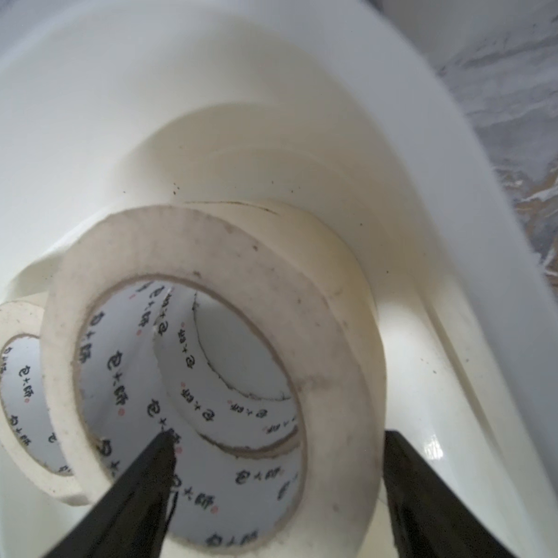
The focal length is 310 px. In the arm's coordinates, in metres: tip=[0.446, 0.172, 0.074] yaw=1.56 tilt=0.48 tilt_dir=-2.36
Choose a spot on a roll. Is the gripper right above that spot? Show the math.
Roll: pixel (11, 376)
Spot straight below the gripper: (323, 373)
Gap right in the image ≈ -0.181 m
Gap up in the image ≈ -0.021 m
Image right, in the arm's axes = (cos(yaw), sin(yaw)) = (cos(1.56), sin(1.56)) = (0.011, 1.000)
Image up, in the arm's axes = (-sin(yaw), cos(yaw)) = (-1.000, 0.011)
Move = gap right × image right + gap up × image up = -0.181 × (0.011, 1.000) + (-0.021) × (-1.000, 0.011) = (0.019, -0.181) m
Target = tip + move = (0.446, 0.172) + (0.019, -0.181) = (0.465, -0.009) m
Distance to move = √(0.019² + (-0.181)²) = 0.182 m
Lined up (within 0.02 m)? 0.182 ≥ 0.02, so no
